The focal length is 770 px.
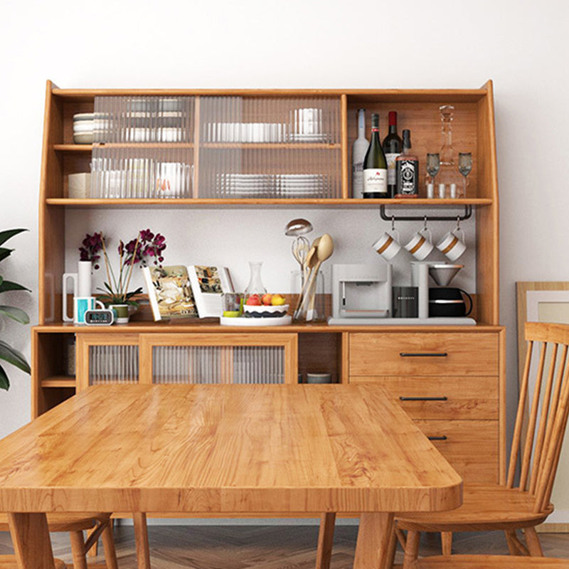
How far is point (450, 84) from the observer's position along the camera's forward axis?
380 centimetres

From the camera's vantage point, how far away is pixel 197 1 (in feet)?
12.5

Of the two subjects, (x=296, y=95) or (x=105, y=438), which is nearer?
(x=105, y=438)

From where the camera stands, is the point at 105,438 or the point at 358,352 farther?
the point at 358,352

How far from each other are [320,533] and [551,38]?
2.72 m

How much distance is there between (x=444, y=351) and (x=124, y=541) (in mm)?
1613

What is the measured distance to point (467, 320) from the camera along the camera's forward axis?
3.40 metres

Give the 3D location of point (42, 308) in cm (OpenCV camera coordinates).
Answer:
(-108, 11, 343)

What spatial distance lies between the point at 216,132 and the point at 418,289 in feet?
3.86

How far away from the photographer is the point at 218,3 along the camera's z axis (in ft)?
12.5

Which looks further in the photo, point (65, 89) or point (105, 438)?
point (65, 89)

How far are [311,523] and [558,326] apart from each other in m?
1.83

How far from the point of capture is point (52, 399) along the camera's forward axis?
3.58 metres

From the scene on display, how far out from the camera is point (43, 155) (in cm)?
345

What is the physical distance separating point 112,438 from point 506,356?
2.52 m

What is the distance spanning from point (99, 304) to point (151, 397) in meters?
1.55

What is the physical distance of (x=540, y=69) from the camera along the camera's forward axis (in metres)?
3.80

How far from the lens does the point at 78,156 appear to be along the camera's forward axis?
3805 millimetres

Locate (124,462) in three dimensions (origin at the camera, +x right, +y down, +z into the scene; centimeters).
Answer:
(-27, 30, 130)

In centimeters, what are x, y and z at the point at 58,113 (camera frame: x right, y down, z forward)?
(-108, -82, 368)

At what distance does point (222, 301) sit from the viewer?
3.63 meters
